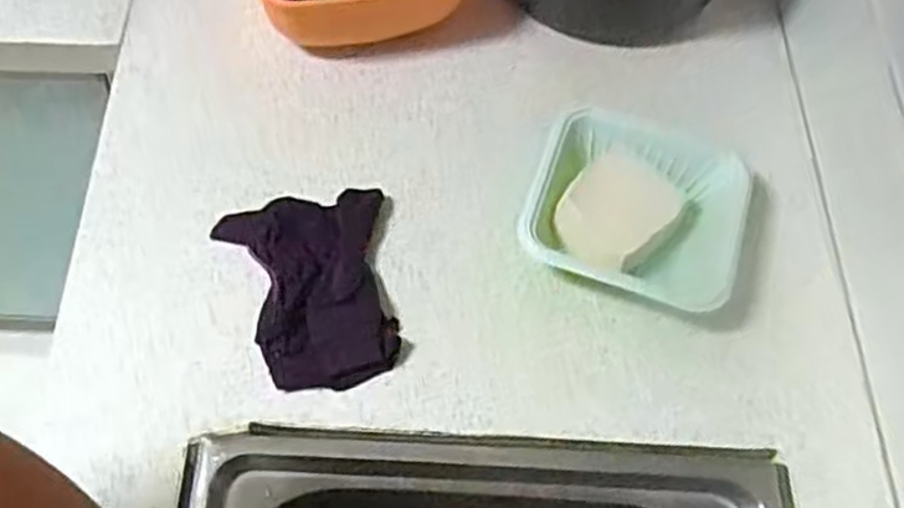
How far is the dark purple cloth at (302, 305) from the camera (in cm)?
62.8
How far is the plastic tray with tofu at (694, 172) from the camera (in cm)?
63.3
